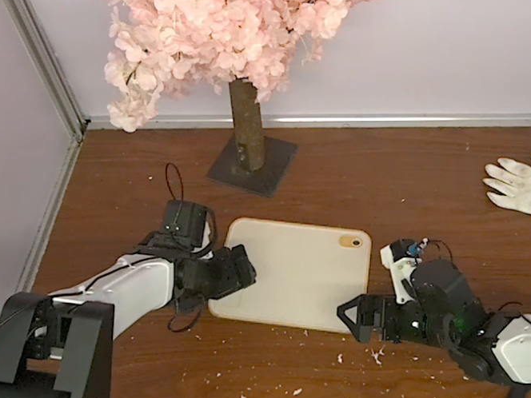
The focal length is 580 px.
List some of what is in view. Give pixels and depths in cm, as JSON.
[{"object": "white work glove", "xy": [514, 186], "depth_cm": 112.2}, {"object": "pink cherry blossom tree", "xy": [221, 0], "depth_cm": 65.8}]
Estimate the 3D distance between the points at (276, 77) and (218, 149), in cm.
33.4
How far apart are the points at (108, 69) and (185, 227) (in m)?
0.24
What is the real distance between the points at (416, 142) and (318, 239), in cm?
31.8
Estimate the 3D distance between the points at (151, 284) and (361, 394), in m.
0.40
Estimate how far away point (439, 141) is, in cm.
122.0
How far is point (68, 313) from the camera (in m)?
0.52
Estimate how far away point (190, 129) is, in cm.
124.6
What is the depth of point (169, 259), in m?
0.69
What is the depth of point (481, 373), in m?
0.67
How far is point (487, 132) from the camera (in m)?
1.19
